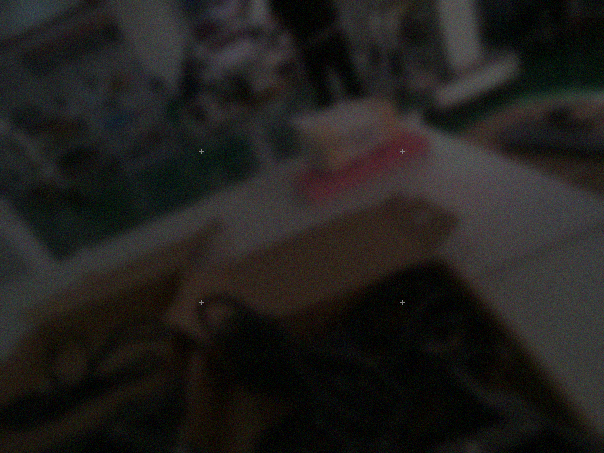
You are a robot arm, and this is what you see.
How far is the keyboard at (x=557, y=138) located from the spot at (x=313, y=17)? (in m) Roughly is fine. 1.8 m
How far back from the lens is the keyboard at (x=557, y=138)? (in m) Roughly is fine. 1.1 m
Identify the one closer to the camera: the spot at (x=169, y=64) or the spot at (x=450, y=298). the spot at (x=450, y=298)
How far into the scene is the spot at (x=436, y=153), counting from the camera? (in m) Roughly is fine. 0.6 m
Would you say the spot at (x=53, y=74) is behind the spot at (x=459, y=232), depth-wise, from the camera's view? yes
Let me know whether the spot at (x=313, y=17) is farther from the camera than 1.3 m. yes
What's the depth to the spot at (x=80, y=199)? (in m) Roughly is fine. 2.6 m
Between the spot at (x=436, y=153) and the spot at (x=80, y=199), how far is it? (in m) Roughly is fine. 2.7 m
